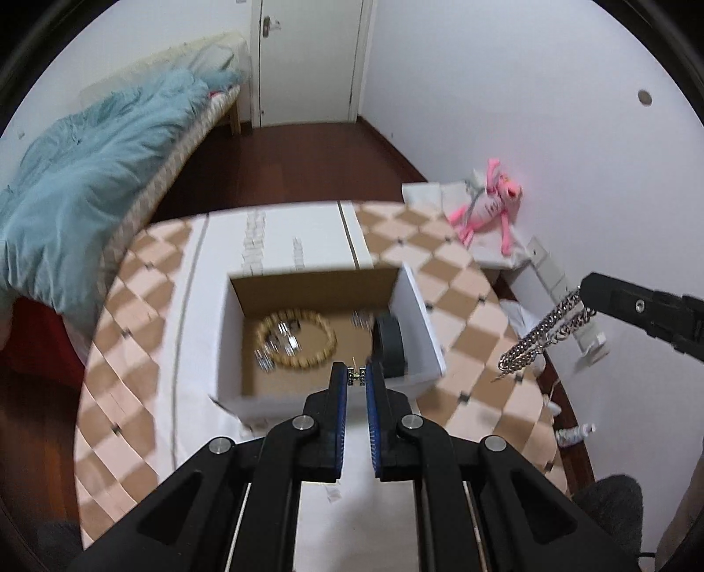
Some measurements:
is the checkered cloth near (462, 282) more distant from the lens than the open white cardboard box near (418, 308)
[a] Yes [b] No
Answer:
[a] Yes
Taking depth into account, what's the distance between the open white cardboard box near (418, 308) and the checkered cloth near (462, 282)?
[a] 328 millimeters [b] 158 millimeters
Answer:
[b] 158 millimeters
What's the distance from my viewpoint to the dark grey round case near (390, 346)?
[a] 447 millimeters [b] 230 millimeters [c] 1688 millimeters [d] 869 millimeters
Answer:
[b] 230 millimeters
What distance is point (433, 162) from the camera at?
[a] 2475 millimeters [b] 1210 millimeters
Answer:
[b] 1210 millimeters
